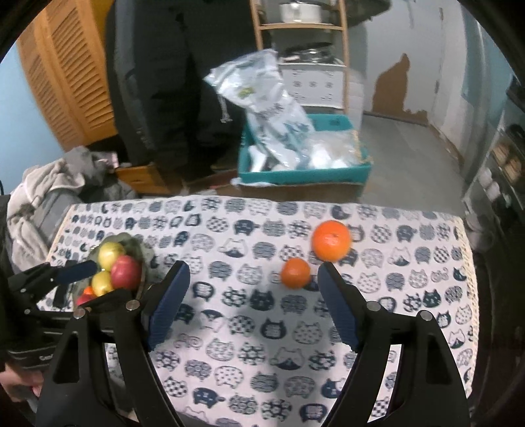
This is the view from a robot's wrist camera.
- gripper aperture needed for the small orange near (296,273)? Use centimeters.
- 4.6 cm
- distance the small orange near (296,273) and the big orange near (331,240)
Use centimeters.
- 7.3 cm
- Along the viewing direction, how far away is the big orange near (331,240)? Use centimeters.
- 28.6 cm
